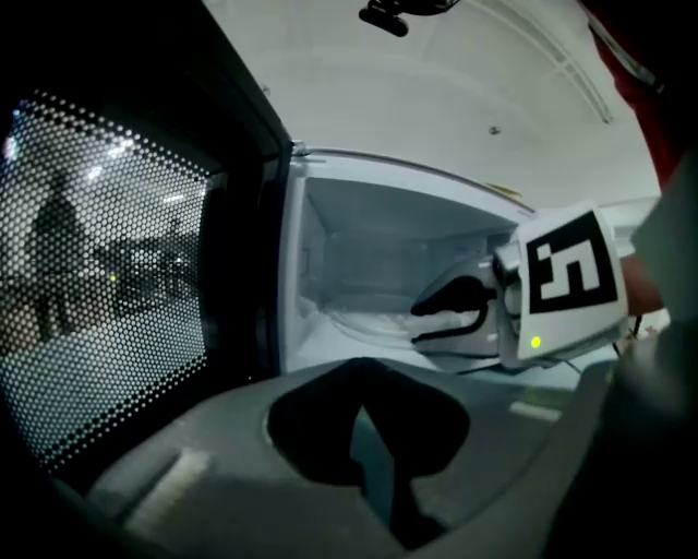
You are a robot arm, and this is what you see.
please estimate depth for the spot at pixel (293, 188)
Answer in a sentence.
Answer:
Relative to the camera, the spot at pixel (293, 188) sits at a depth of 13.5 centimeters.
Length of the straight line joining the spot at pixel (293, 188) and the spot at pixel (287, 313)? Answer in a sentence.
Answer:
The vector from the spot at pixel (293, 188) to the spot at pixel (287, 313) has a length of 11.6 centimeters.
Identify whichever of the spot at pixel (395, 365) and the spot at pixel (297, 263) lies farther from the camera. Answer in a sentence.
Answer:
When the spot at pixel (395, 365) and the spot at pixel (297, 263) are compared by camera distance, the farther is the spot at pixel (297, 263).
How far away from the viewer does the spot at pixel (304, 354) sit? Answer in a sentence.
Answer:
From the viewpoint of this photo, the spot at pixel (304, 354) is 16.2 centimeters away.
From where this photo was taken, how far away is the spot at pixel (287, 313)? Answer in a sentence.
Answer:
The camera is separated from the spot at pixel (287, 313) by 14.5 centimeters.
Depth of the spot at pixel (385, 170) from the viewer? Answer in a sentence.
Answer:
The spot at pixel (385, 170) has a depth from the camera of 14.6 centimeters.
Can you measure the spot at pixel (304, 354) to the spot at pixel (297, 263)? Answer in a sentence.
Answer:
The vector from the spot at pixel (304, 354) to the spot at pixel (297, 263) has a length of 9.6 centimeters.
